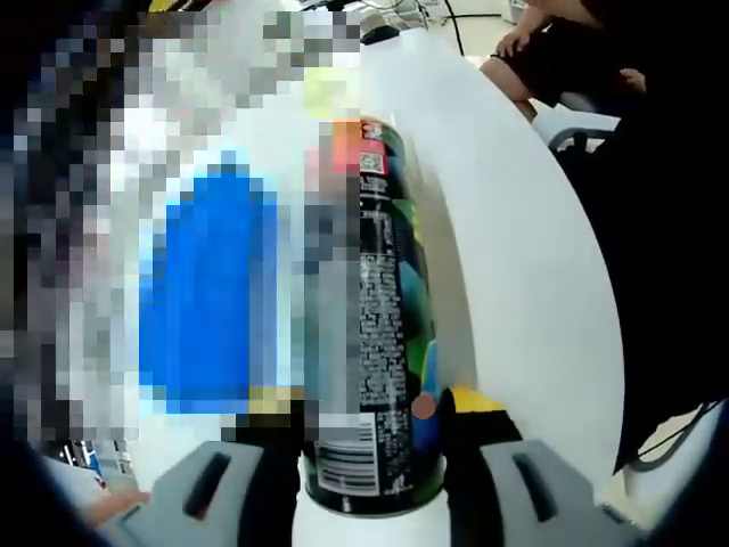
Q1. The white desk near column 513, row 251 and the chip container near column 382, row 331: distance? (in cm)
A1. 10.2 centimetres

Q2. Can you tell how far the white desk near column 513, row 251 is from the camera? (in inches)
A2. 5.1 inches

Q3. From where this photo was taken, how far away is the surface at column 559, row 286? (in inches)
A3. 4.4 inches

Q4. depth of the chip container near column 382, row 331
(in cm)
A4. 8.2 centimetres

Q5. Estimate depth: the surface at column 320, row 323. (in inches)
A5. 3.4 inches

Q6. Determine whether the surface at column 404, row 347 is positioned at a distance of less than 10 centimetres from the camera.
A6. yep

